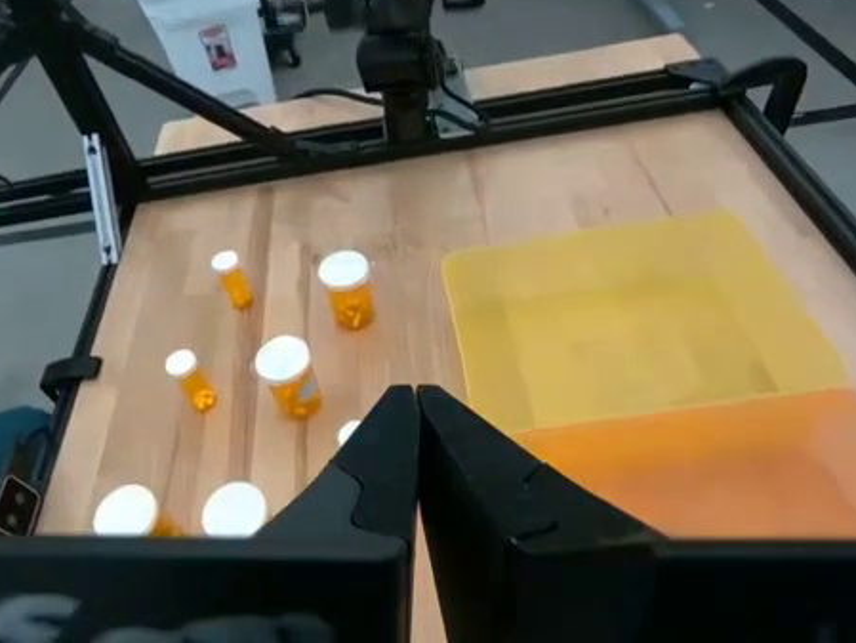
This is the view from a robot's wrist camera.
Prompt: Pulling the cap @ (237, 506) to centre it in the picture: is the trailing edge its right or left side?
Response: left

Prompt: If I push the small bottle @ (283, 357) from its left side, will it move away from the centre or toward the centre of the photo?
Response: toward the centre

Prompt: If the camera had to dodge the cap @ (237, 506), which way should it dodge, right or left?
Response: right

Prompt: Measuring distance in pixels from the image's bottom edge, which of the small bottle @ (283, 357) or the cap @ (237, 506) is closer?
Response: the cap

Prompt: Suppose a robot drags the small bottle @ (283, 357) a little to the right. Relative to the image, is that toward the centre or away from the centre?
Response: toward the centre

